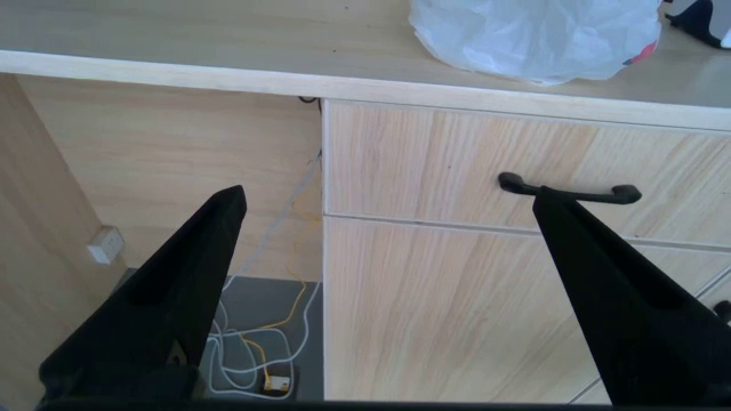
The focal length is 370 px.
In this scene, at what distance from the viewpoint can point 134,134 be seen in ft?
2.92

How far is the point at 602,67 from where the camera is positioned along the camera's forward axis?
10.76 inches

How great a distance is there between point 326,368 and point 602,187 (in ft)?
1.59

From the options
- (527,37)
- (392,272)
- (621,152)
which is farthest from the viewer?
(392,272)

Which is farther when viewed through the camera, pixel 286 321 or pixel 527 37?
pixel 286 321

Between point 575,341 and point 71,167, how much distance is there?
118.1cm

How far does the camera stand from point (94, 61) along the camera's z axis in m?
0.29

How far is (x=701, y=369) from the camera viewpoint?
0.07m

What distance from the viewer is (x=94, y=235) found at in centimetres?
107.5

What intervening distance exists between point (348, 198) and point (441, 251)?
0.385ft

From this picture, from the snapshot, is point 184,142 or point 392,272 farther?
point 184,142

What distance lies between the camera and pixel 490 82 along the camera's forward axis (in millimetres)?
290

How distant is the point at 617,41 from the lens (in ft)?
0.83

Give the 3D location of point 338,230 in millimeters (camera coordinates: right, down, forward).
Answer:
(-26, 19, 374)

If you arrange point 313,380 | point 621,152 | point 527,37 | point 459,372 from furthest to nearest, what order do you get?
point 313,380, point 459,372, point 621,152, point 527,37

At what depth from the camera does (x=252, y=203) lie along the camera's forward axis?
1029 mm

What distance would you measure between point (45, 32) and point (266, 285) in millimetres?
994

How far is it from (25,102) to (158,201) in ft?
1.15

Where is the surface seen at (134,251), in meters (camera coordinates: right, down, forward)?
(-0.738, 0.132, 1.197)

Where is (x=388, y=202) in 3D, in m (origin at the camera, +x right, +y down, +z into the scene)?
(0.023, -0.007, 0.349)

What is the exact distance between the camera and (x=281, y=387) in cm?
102.4

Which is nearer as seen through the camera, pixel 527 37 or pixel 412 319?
pixel 527 37

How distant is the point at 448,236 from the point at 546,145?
0.12 metres
